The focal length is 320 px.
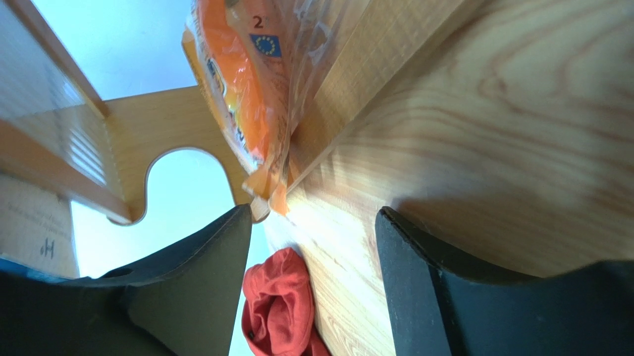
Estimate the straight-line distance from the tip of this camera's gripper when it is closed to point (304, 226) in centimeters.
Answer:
14.5

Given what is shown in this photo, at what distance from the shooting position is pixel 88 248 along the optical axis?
1.484 ft

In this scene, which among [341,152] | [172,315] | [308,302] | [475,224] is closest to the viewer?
[172,315]

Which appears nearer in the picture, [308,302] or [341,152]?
[341,152]

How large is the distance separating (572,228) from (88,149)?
336 mm

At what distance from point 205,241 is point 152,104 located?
0.342m

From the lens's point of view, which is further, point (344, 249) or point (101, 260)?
point (101, 260)

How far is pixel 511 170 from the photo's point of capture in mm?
88

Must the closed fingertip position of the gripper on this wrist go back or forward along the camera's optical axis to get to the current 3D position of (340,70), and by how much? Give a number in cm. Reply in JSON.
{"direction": "back", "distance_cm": 3.9}

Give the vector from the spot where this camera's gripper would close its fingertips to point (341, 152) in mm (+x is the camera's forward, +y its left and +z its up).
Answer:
(32, -17, 31)

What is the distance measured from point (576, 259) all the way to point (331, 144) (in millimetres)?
91

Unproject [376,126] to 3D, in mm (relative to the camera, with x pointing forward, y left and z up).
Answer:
(142, -28, 23)

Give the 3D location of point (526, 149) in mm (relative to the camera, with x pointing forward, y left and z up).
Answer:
(82, -56, 7)

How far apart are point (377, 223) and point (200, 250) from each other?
8.0cm

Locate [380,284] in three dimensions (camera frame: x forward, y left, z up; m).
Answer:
(0.181, -0.038, -0.061)

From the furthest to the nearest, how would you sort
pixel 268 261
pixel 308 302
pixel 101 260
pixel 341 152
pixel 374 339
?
pixel 101 260
pixel 268 261
pixel 308 302
pixel 374 339
pixel 341 152

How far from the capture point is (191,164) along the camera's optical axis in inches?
16.35

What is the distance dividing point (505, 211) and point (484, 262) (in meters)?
0.020

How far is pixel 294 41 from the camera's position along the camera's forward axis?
15.9 centimetres

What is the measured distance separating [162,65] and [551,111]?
1.555 ft

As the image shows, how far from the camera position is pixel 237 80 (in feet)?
0.450

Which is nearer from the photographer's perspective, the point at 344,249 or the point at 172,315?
the point at 172,315

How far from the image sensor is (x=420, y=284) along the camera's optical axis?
0.086m

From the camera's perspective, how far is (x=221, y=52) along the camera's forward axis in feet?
0.454

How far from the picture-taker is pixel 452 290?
6.6 centimetres

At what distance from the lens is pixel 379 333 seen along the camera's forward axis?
200 millimetres

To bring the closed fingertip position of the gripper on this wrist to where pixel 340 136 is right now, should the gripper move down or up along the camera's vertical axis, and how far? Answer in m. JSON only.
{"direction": "up", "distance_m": 0.034}
